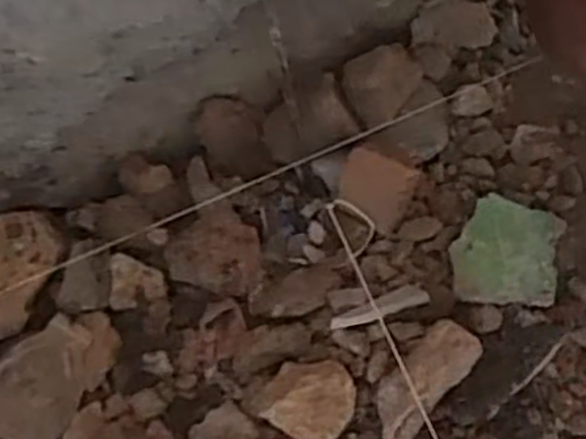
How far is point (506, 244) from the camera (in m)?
0.597
